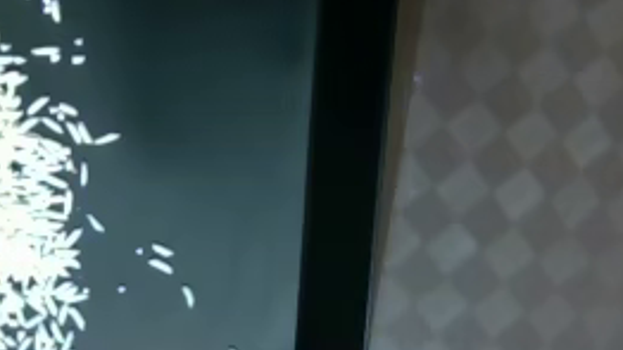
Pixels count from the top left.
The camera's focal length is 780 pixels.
**Question:** depth of point (179,160)
**Answer:** Somewhere near 8.1 inches.

**Question:** what is distance between point (424,5) and point (274,5)
**Answer:** Straight line: 1.6 inches.

**Question:** Need depth of point (345,141) from the camera.
**Answer:** About 7.9 inches from the camera.

**Question:** Is point (326,141) less than 3 inches from the camera? Return a boolean.
**Answer:** false

**Question:** What distance is point (424,5) from the camera at?
**Answer:** Estimated at 8.4 inches.

